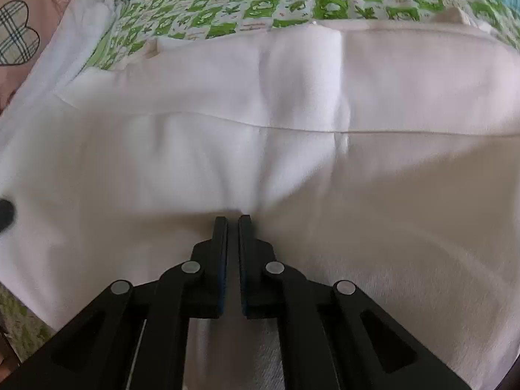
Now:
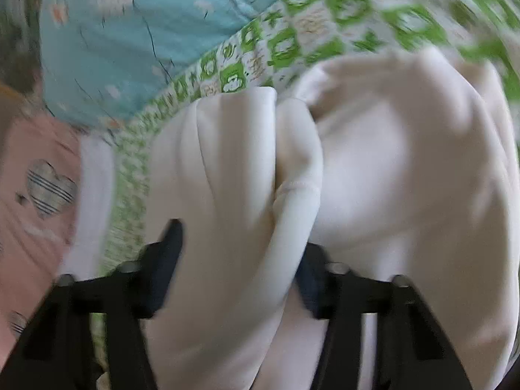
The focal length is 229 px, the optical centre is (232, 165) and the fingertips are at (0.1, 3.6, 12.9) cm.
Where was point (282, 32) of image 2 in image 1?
out of view
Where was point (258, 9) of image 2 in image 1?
out of view
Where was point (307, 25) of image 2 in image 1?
[452, 2]
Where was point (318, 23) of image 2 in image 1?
[461, 6]
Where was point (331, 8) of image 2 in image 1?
[472, 7]
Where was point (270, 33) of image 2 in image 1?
out of view
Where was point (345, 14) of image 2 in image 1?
[481, 16]
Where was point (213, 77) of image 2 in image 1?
out of view
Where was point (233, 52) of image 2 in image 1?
out of view
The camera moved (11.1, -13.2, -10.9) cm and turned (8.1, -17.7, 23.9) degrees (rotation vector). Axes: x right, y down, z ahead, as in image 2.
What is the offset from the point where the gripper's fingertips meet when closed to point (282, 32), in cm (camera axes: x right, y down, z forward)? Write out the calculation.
In image 1: out of view, so can't triangulate
Depth ≈ 20.6 cm
Right of the camera ≈ 5.2 cm
Down from the camera ≈ -13.9 cm
Offset = (right, down, depth) - fingertips = (5.2, -13.9, 20.6) - (0.1, 3.6, 12.9) = (5.1, -17.5, 7.7) cm
Would closing now pinch that exact spot? no
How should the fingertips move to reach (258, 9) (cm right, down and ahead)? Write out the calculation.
In image 1: out of view, so can't triangulate
Depth ≈ 23.6 cm
Right of the camera ≈ 3.2 cm
Down from the camera ≈ -19.4 cm
Offset = (right, down, depth) - fingertips = (3.2, -19.4, 23.6) - (0.1, 3.6, 12.9) = (3.1, -23.0, 10.7) cm
Would closing now pinch that exact spot? no
